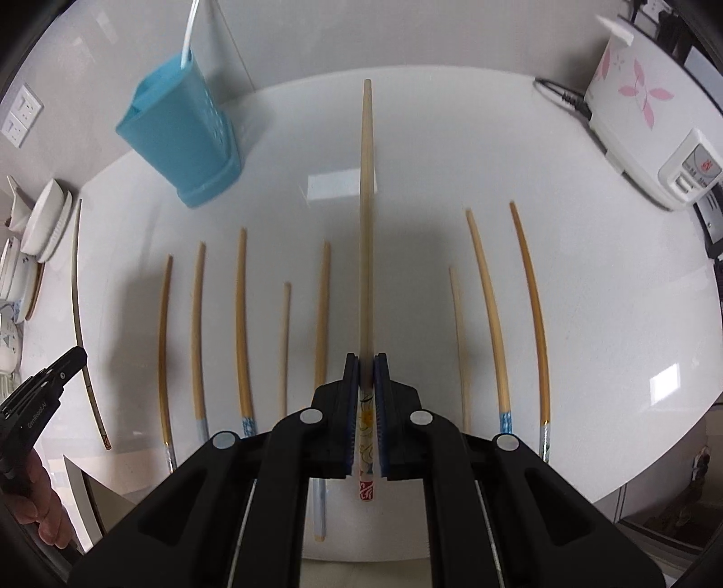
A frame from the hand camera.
**Can you measure the spot at pixel (346, 424) to the spot at pixel (179, 100) (centimeters)?**
24.4 cm

**Can you measure the spot at pixel (367, 496) to the spot at pixel (210, 405) (centimeters)?**
14.2 cm

**Can you measure the spot at pixel (235, 139) to the spot at pixel (579, 435) (centimeters)?**
46.0 cm

**how far behind the spot at pixel (579, 435), depth-wise, is the spot at pixel (235, 139) (centimeters)?**
11.9 cm

**Give me the depth of the spot at pixel (367, 496). Answer in centimeters.**
12.2 cm

**Looking at this photo, what's the depth of the spot at pixel (179, 100) (centimeters)?**
13.8 cm

**Estimate the camera's range to the spot at pixel (210, 405). Answer in centimeters.**
18.5 cm

